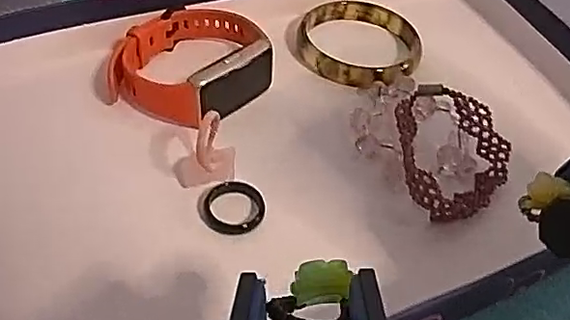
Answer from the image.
> From the gripper camera's point of view, where exactly is the orange watch? Please answer with x, y, z in millimeters using the axes x right, y up, z backward.
(-29, 23, -237)
